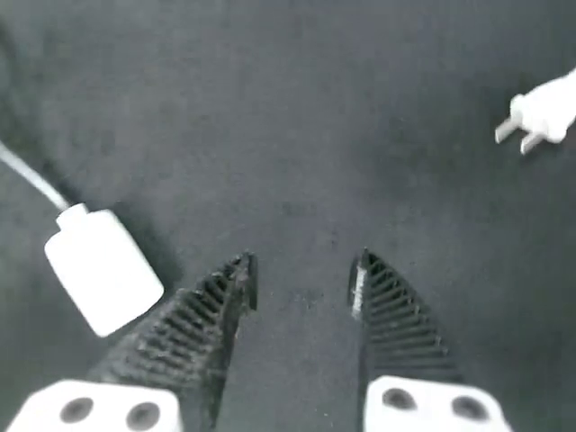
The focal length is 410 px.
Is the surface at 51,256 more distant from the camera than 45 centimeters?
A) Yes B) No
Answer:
B) No
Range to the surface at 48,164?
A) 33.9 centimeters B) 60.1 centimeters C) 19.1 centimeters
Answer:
C) 19.1 centimeters
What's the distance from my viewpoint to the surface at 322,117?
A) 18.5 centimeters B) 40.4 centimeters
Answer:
A) 18.5 centimeters
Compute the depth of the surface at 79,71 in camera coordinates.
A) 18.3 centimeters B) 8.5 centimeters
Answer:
A) 18.3 centimeters
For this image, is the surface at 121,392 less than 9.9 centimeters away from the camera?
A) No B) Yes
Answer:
B) Yes
